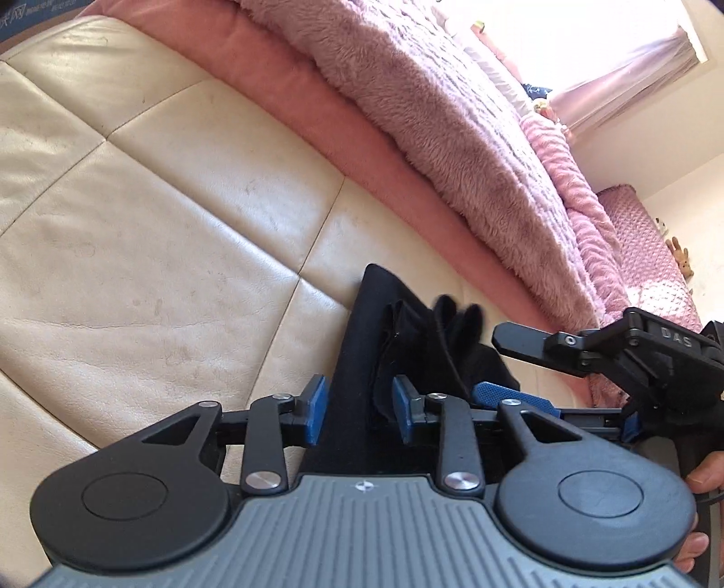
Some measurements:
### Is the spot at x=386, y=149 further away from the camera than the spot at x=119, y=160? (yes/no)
Yes

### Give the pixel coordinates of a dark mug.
I can't find the dark mug in this picture.

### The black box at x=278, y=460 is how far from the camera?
I don't see the black box anywhere in the frame.

